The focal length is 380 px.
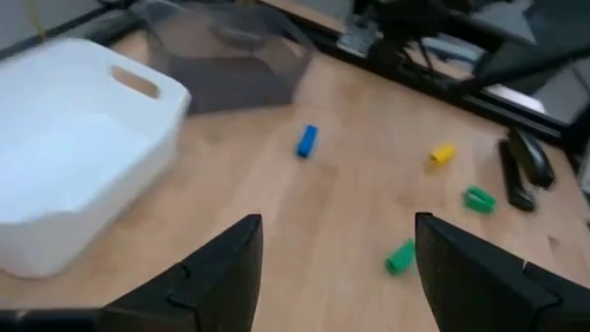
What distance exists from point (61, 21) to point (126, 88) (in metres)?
2.07

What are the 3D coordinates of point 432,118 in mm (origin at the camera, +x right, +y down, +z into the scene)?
(222, -76, 611)

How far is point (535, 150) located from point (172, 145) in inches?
18.74

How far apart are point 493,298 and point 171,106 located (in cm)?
34.3

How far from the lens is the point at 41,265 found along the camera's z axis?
0.892 feet

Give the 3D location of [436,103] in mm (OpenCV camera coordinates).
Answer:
(245, -109, 655)

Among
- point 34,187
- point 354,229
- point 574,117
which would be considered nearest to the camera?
point 34,187

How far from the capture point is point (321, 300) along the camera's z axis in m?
0.33

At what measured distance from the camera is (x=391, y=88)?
2.134ft

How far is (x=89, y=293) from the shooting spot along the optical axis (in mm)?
286

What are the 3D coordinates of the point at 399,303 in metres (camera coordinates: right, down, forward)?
(0.096, 0.126, 0.351)

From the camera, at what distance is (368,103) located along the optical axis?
591 millimetres

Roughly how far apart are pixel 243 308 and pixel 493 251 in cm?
5.5

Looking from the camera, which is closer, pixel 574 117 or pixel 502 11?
pixel 574 117

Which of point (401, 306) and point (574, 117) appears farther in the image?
point (574, 117)

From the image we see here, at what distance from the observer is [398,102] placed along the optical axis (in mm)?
619

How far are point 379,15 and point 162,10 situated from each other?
0.943 ft

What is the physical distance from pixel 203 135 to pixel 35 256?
0.710 ft

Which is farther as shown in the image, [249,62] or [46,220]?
[249,62]

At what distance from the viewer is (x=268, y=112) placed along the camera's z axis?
0.51 m

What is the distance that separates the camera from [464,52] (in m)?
0.91

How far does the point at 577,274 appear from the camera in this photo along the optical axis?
1.445 feet

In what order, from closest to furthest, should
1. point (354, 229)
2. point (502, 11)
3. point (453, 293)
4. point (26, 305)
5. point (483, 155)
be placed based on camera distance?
point (453, 293) < point (26, 305) < point (354, 229) < point (483, 155) < point (502, 11)
